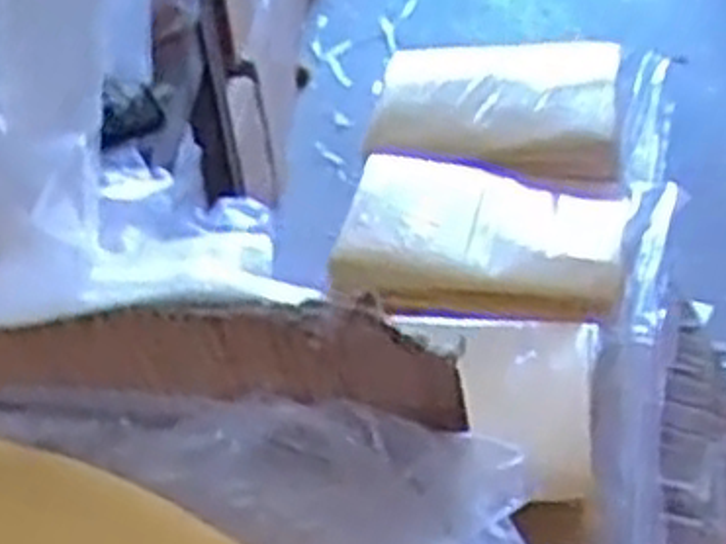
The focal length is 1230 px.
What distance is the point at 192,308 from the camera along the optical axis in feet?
1.775

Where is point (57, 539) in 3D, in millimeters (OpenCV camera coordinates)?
(-138, 121, 565)

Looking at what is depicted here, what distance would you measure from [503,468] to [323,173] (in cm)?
100.4

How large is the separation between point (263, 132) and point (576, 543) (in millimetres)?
856

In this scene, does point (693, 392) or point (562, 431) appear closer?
point (562, 431)

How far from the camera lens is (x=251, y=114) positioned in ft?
4.731

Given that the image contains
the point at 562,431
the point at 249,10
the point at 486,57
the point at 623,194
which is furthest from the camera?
the point at 249,10

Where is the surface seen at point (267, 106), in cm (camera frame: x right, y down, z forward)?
(-11.7, -20.2, 150.9)

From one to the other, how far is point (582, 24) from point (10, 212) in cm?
174.5

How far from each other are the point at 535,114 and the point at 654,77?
0.615 feet

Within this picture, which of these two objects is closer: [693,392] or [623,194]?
[623,194]

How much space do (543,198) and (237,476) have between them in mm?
421

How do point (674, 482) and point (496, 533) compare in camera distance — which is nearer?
point (496, 533)

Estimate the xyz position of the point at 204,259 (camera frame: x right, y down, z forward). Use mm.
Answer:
(-74, -6, 581)

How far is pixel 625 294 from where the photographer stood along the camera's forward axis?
84.2 centimetres

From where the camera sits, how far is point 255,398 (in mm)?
581

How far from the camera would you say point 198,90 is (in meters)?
0.898

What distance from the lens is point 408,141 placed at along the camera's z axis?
993mm

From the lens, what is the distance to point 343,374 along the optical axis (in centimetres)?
55.5

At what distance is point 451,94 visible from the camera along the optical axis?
1.049m

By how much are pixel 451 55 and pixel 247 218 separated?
272 millimetres

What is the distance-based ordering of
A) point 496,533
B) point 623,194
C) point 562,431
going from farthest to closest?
point 623,194 > point 562,431 > point 496,533

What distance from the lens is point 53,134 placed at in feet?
1.520
